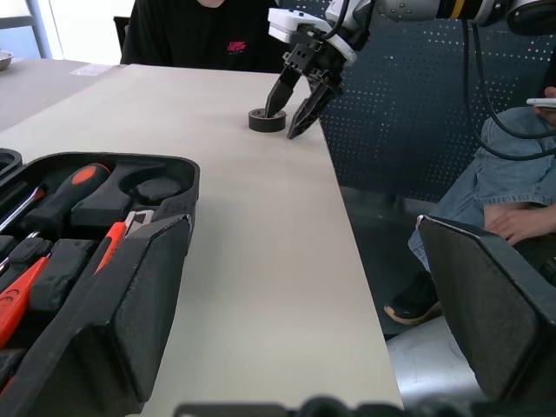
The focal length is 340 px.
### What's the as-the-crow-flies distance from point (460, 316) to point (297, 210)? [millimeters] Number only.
212

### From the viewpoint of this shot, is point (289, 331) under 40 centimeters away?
Yep.

